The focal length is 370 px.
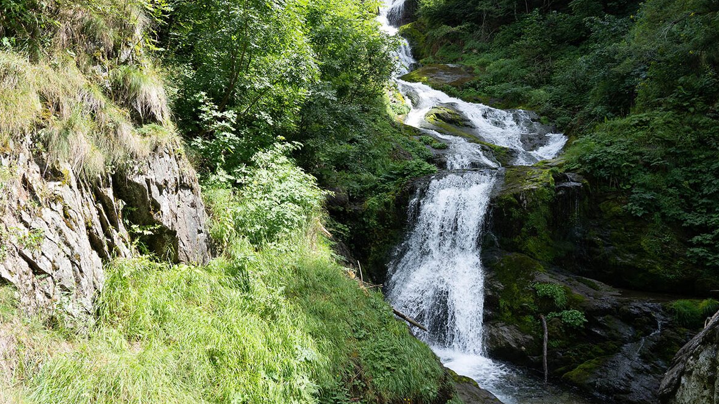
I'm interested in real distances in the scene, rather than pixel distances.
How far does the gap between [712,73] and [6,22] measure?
1332cm

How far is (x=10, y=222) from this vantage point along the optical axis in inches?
117

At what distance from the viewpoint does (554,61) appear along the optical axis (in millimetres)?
18645

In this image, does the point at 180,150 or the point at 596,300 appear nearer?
the point at 180,150

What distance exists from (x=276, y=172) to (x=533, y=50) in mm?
18285

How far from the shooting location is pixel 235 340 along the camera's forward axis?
3819 mm

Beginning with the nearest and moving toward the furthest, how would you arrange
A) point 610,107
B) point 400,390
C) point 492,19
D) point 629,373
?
point 400,390 < point 629,373 < point 610,107 < point 492,19

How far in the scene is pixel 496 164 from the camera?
40.0ft

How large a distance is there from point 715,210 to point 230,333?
373 inches

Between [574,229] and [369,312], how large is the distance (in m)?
5.75

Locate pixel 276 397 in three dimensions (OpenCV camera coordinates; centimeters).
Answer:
(-80, 190, 359)

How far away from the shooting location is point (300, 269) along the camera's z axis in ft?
18.3

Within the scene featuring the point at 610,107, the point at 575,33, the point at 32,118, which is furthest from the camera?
the point at 575,33

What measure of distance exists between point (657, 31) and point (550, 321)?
963cm

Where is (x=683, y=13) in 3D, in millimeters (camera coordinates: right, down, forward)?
(9146, -5328, 10455)

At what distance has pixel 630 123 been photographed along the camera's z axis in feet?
31.8

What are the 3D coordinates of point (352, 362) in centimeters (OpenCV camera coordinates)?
(-8, 198, 456)

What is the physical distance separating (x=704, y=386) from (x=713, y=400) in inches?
9.3

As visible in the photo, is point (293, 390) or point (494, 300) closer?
point (293, 390)

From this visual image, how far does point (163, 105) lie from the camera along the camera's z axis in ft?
17.0

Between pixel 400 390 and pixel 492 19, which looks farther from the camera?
pixel 492 19

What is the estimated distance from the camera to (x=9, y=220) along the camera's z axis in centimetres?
297

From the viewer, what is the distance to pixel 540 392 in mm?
6359
